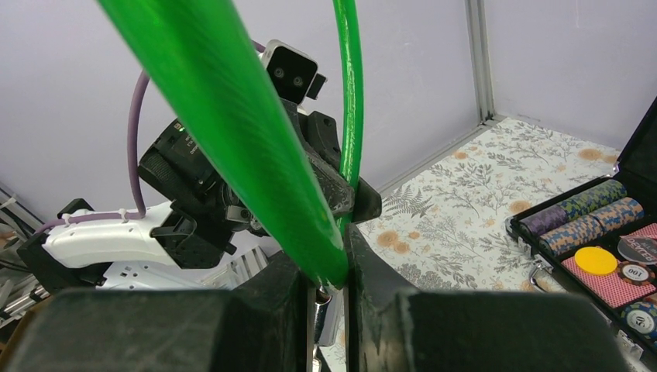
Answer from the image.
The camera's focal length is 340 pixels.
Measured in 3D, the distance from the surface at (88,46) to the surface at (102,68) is 3.6 cm.
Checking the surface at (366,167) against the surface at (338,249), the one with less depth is the surface at (338,249).
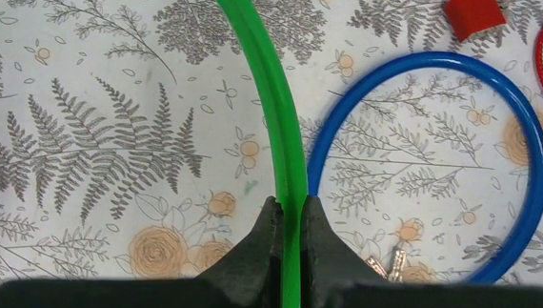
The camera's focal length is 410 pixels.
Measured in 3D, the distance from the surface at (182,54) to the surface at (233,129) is 6.4 cm.
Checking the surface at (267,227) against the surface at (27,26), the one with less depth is the surface at (267,227).
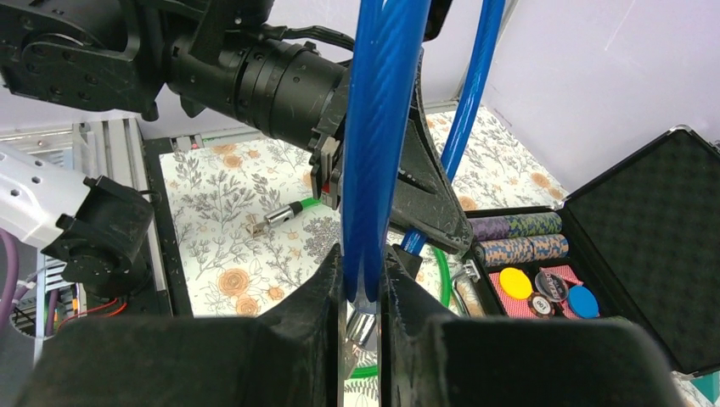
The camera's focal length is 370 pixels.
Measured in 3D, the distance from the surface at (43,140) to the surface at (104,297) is 31.9 cm.
